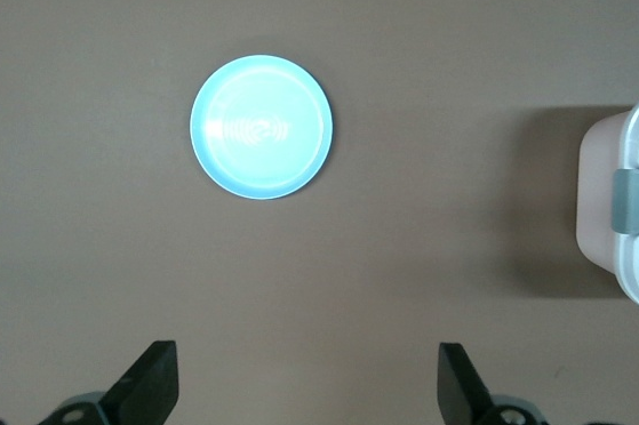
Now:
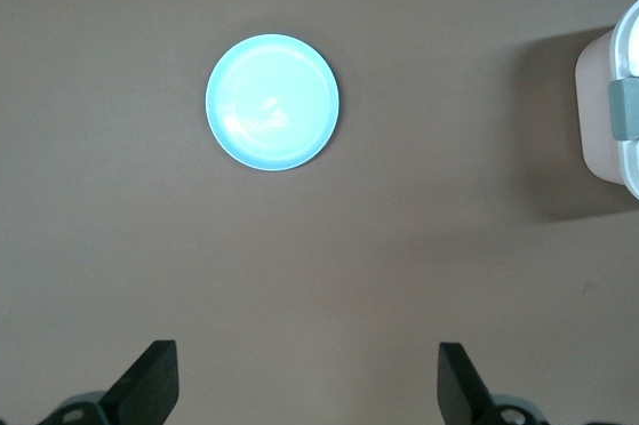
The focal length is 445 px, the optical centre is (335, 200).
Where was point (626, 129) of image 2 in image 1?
[627, 222]
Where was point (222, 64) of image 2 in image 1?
[215, 78]
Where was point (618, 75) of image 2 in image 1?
[626, 164]
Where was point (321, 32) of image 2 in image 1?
[325, 62]
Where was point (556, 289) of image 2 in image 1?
[527, 367]
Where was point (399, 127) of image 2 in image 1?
[390, 173]
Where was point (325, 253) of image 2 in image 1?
[292, 292]
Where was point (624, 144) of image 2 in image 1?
[622, 237]
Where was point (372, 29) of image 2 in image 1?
[378, 67]
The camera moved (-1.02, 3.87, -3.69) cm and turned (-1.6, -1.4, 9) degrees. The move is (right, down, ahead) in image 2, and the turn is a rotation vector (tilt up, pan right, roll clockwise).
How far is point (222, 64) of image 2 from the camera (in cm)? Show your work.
Same point in image 1: (215, 78)
Lens distortion: small
Without the rotation = (215, 78) rotated by (1.6, 1.4, -9) degrees = (207, 85)
Shift in y = 85 − 64 = 21 px
Pixels from centre = 85 − 200 = -115 px
Depth = (focal length × move down − pixels from centre × move ahead) ÷ shift = (445 × 3.87 − (-115) × (-3.69)) ÷ 21 = (1722.15 − 424.35) ÷ 21 = 1297.8 ÷ 21 = 61.8 cm
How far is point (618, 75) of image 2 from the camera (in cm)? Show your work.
Same point in image 1: (626, 164)
Lens distortion: small
Without the rotation = (626, 164) rotated by (1.6, 1.4, -9) degrees = (633, 104)
Shift in y = 104 − 75 = 29 px
Pixels from centre = 104 − 200 = -96 px
Depth = (focal length × move down − pixels from centre × move ahead) ÷ shift = (445 × 3.87 − (-96) × (-3.69)) ÷ 29 = (1722.15 − 354.24) ÷ 29 = 1367.91 ÷ 29 = 47.2 cm
